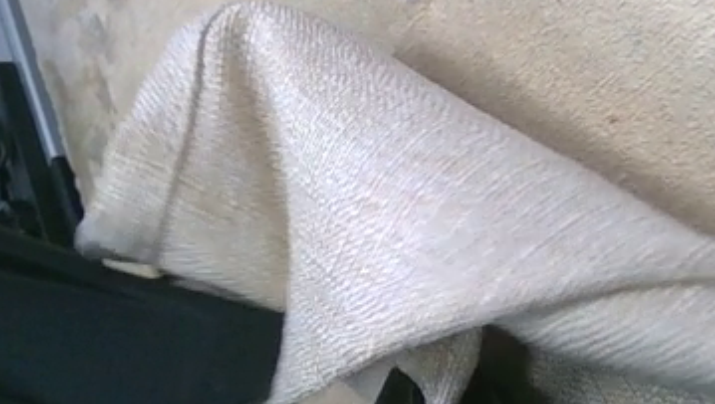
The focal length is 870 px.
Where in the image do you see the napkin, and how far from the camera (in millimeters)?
[526,241], 104 millimeters

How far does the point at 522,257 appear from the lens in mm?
103

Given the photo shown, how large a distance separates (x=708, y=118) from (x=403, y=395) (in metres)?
0.056

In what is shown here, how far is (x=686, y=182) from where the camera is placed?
11.3 cm

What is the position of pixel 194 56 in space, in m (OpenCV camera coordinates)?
(-0.023, -0.020, 0.130)

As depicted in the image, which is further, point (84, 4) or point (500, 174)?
point (84, 4)

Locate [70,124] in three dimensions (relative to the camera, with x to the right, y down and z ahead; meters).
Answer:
(-0.115, -0.030, 0.370)

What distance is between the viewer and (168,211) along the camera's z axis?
13.4 centimetres

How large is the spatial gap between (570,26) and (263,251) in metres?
0.056

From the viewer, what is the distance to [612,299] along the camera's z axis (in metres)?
0.099

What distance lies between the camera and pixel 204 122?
0.427 feet

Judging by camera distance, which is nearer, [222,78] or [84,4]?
[222,78]

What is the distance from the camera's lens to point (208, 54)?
13.0 centimetres

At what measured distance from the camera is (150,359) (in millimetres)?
128

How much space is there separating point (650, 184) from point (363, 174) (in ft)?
0.130

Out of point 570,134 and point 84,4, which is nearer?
point 570,134

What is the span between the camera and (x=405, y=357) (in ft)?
0.405
